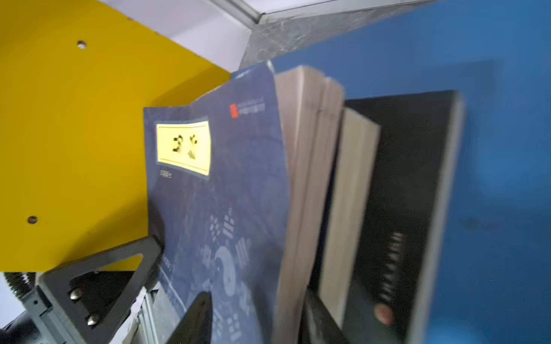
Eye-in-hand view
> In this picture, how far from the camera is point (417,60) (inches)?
About 4.9 inches.
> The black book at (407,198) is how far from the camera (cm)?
About 10.3 centimeters.
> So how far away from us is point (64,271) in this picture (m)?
It's 0.173 meters away.
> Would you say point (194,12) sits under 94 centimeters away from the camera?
Yes.
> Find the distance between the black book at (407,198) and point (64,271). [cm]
22.2 centimeters or so.
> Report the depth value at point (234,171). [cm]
Looks like 11.6 centimeters.
